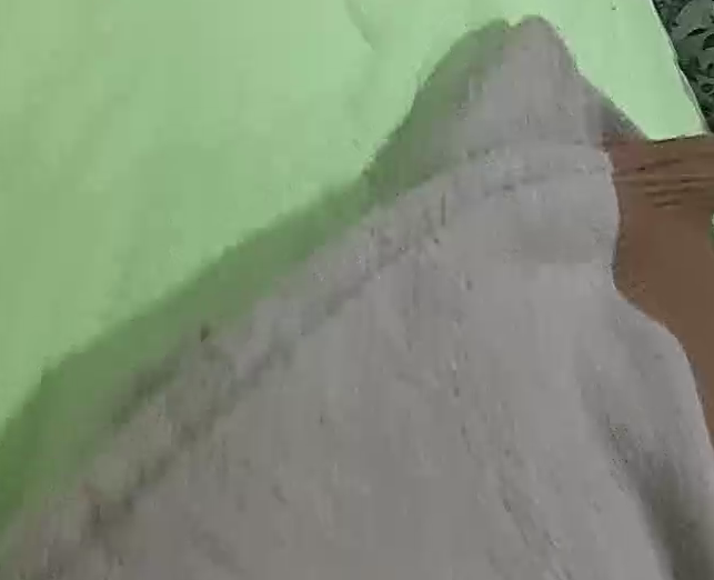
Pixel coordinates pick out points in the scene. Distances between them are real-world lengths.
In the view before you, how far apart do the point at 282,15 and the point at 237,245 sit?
75mm

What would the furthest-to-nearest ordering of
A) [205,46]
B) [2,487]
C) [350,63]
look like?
[350,63] > [205,46] > [2,487]

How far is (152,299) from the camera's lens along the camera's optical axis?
0.120 m

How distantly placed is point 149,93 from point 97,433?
7.2 centimetres

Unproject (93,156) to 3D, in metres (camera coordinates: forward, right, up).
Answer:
(0.123, -0.051, 0.027)

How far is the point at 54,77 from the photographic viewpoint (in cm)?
12.2

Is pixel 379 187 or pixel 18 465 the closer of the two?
pixel 18 465

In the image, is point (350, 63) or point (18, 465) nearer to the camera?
point (18, 465)

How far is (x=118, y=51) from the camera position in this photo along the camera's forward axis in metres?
0.135

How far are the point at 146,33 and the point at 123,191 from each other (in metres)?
0.043

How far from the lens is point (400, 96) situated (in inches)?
7.70

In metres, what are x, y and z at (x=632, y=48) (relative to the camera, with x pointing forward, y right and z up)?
(0.319, 0.132, 0.130)

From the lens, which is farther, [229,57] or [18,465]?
[229,57]

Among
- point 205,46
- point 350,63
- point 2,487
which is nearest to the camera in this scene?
point 2,487

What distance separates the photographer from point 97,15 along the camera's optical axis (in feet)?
0.442

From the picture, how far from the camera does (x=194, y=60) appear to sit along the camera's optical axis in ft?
0.488

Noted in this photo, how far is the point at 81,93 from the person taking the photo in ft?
0.412

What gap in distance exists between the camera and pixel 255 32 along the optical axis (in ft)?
0.545

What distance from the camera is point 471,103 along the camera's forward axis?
20.4 cm

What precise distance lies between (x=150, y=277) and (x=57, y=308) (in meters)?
0.020

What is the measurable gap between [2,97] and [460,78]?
14.7 cm

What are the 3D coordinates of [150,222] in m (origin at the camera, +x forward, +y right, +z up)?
(0.126, -0.039, 0.014)

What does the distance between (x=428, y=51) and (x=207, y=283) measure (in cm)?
12.3
